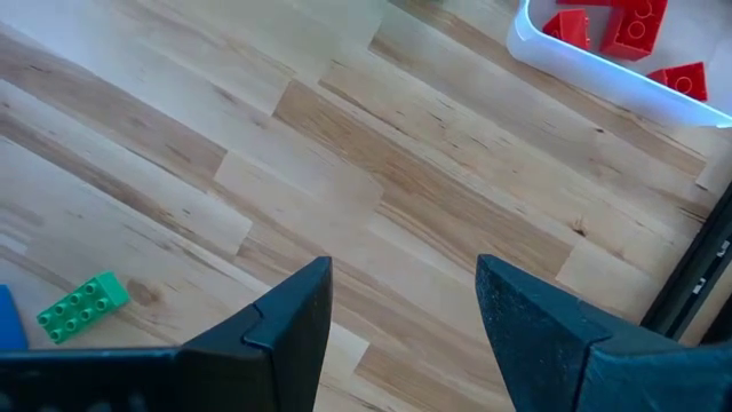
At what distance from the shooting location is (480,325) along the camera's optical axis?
334 millimetres

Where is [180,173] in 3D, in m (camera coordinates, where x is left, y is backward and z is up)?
(0.173, -0.329, 0.030)

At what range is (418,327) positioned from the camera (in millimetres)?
334

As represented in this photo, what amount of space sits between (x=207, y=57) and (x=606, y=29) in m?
0.345

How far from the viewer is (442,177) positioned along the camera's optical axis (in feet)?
1.071

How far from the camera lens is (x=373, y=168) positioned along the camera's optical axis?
1.072 feet

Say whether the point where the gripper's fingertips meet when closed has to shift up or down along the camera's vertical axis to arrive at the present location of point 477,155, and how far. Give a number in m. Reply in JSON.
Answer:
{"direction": "up", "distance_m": 0.064}

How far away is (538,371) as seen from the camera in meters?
0.074

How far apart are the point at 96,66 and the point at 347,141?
232 millimetres

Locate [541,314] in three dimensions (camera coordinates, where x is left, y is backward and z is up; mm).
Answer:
(-32, -71, -21)

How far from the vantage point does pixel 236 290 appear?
0.334 metres

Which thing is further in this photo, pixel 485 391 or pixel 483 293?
pixel 485 391

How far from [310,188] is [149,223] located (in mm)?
150

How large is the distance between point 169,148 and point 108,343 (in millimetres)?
190

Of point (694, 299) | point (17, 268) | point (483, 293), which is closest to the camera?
point (483, 293)

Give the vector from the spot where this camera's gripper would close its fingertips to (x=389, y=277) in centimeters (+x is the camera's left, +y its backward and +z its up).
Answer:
(-0.4, -22.3, -4.5)

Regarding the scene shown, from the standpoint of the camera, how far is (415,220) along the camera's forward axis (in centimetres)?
32.9

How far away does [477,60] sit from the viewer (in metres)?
0.321

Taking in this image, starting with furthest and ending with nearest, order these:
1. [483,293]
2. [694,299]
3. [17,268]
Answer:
1. [17,268]
2. [694,299]
3. [483,293]

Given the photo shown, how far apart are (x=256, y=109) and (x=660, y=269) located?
387 millimetres

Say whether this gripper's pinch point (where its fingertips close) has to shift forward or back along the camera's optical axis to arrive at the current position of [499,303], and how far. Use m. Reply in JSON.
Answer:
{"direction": "back", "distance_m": 0.020}

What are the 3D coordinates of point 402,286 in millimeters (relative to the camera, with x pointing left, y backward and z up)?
(-26, -332, -71)

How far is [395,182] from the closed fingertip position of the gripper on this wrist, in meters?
0.222

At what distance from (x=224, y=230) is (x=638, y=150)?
1.226ft

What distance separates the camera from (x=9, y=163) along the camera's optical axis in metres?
0.330

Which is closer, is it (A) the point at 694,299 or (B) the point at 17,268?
(A) the point at 694,299
